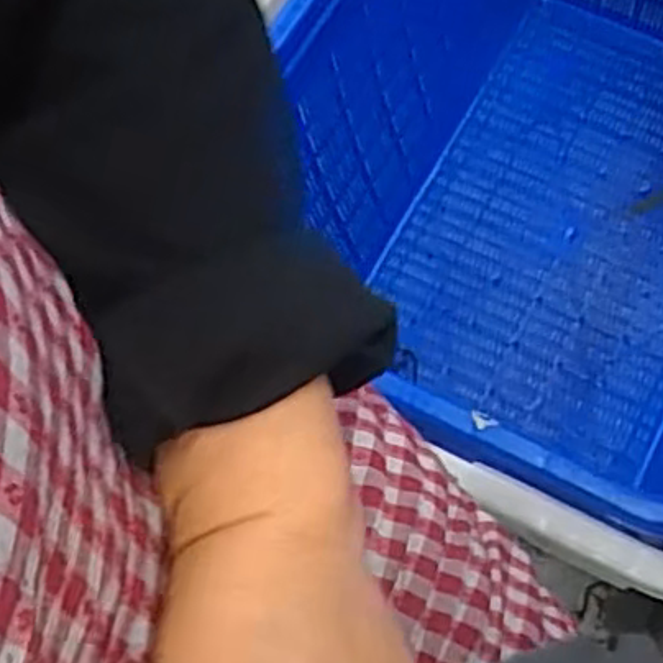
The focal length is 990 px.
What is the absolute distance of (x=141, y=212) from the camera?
30.5 centimetres

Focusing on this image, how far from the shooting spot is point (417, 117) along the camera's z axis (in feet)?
3.786

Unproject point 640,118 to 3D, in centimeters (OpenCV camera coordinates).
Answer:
(39.1, -26.9, 120.9)

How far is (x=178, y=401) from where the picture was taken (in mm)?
298

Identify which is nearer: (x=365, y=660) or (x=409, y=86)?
(x=365, y=660)

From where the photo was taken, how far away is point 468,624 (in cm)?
39.0

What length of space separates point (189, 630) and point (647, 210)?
0.994 metres

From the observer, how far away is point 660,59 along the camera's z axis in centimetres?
123.3

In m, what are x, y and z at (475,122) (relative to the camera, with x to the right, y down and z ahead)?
(0.182, -0.262, 1.228)

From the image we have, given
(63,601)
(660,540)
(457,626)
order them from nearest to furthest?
(63,601) → (457,626) → (660,540)

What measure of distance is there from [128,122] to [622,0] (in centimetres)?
108.8

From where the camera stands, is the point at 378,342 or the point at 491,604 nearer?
the point at 378,342

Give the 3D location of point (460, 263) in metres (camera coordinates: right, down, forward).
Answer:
(0.155, -0.081, 1.169)

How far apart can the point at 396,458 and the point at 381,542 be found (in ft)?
0.157

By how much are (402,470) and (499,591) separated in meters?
0.067

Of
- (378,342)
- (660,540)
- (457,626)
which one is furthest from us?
(660,540)

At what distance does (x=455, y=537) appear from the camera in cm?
42.1

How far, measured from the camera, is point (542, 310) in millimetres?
1125

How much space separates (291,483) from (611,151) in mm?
990

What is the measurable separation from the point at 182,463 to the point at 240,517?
0.97 inches

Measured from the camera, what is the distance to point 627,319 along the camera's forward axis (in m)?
1.101

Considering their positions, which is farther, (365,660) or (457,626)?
(457,626)

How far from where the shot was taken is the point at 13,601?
19.3 centimetres
